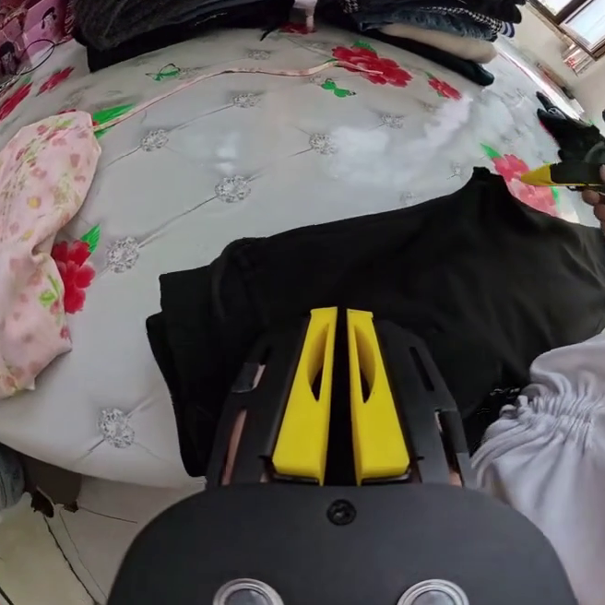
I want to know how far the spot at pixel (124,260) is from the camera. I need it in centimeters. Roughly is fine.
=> 25 cm.
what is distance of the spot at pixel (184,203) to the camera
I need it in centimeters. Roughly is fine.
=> 27 cm.
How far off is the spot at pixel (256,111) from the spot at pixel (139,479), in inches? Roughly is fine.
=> 19 in.
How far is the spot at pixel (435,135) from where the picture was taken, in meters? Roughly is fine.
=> 0.37 m.
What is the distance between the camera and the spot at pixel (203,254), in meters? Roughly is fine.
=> 0.26 m.
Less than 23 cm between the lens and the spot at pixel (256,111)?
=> No.
